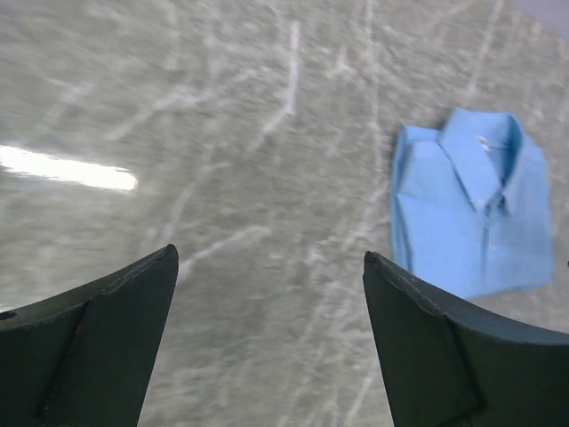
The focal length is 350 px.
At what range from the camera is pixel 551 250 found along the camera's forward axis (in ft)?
1.660

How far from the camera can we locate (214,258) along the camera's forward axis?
335 millimetres

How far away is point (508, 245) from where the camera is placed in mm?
460

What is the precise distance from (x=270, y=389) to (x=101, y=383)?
30.4 centimetres

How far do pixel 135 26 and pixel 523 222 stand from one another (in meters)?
0.520

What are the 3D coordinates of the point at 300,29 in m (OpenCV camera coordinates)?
(0.019, -0.200, 0.373)

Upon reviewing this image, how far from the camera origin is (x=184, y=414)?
12.76 inches

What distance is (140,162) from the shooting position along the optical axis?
1.010 feet

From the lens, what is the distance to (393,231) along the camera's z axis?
16.58 inches

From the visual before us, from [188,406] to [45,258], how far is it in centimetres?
18.5

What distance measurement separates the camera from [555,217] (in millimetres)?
563

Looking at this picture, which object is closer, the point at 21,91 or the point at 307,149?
the point at 21,91

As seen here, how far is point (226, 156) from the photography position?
340mm

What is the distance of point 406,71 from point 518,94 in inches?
8.84

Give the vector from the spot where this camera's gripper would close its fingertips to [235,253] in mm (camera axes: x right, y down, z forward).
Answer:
(-41, 20, 194)

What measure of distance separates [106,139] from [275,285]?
0.209 m

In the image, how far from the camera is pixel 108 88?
0.976 feet

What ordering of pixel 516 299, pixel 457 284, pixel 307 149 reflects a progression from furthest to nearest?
1. pixel 516 299
2. pixel 457 284
3. pixel 307 149

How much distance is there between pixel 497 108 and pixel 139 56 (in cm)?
48.4

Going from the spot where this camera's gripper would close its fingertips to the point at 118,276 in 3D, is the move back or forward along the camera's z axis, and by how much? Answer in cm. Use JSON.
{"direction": "back", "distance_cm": 4.1}

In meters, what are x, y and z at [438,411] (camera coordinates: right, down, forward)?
(0.036, 0.045, 0.079)

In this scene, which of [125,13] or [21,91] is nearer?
[21,91]

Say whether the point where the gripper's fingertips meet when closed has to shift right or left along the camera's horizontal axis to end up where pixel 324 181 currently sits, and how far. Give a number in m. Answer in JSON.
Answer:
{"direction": "right", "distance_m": 0.052}

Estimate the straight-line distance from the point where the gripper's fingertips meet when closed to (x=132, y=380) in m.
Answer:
0.067

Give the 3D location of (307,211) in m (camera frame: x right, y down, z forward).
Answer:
(0.026, -0.005, 0.376)

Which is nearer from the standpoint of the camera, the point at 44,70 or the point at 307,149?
the point at 44,70

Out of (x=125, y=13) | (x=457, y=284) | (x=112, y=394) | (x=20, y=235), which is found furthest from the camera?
(x=457, y=284)
